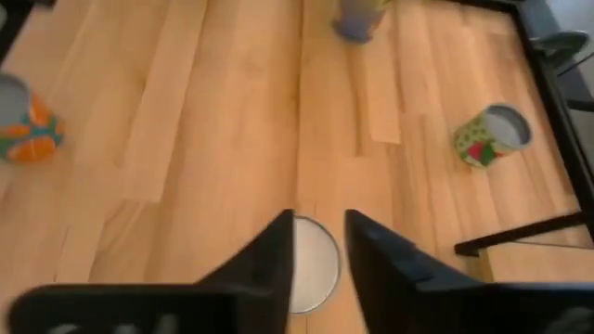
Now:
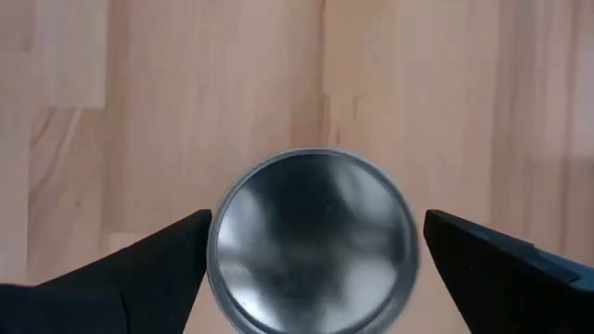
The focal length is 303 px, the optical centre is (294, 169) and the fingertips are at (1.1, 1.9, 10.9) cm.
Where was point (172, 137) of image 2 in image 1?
[201, 225]
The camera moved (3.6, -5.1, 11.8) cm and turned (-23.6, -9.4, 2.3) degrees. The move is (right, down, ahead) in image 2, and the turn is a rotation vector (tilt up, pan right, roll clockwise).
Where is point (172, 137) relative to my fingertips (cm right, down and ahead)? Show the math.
In image 1: (201, 225)
Lens distortion: small
Without the rotation = (201, 225) rotated by (23.6, 9.4, -2.3) degrees = (253, 101)
Shift in x = 253 - 172 = 81 px
Pixels from centre = 253 - 294 = -41 px
Depth = (focal length · move right - pixels from centre · move ahead) / shift = (303 · 3.6 - (-41) · 11.8) / 81 = (1090.8 - (-483.8)) / 81 = 1574.6 / 81 = 19.4 cm
Right of the camera = (x - centre x) · depth / focal length = (172 - 294) · 19.4 / 303 = -7.8 cm
Down from the camera = (y - centre y) · depth / focal length = (137 - 169) · 19.4 / 303 = -2.0 cm
From the fingertips = (right, down, depth) - fingertips = (-7.8, -2.0, 19.4) - (1.1, 1.9, 10.9) = (-8.9, -3.9, 8.5) cm
Between the fingers? no
